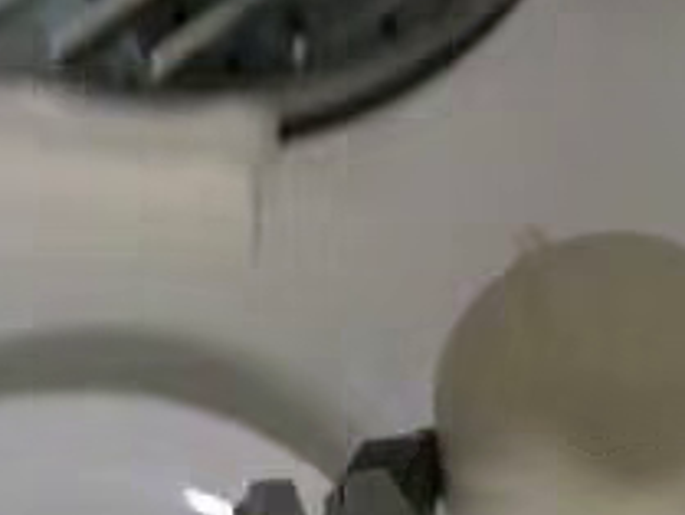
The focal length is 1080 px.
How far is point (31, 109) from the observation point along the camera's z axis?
0.301 m

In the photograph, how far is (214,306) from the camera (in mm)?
500

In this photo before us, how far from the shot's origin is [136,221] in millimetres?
308

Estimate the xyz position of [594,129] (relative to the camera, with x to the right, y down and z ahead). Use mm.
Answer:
(124, -63, 514)

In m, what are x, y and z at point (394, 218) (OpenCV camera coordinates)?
(0.026, -0.019, 0.507)

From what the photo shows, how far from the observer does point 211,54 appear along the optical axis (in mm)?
367

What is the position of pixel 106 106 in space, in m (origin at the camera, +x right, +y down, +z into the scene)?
(-0.061, -0.041, 0.303)

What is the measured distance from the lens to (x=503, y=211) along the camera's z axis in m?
0.509

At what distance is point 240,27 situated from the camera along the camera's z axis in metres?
0.368

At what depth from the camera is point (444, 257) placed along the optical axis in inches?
19.96

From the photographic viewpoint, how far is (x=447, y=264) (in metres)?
0.506

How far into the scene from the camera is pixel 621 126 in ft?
1.688
